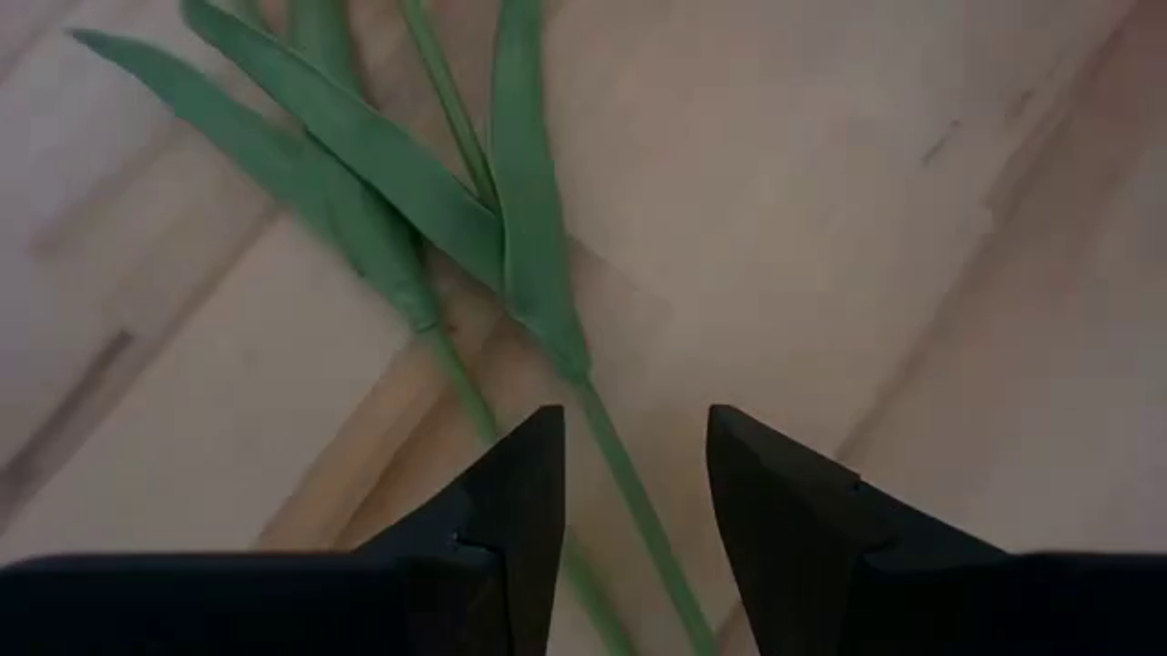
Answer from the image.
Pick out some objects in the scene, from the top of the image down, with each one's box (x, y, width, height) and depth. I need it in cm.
green artificial flower stem: [401, 0, 99, 211]; 14.2 cm
green artificial flower stem: [421, 326, 79, 120]; 13.4 cm
green artificial flower stem: [562, 527, 74, 129]; 13.0 cm

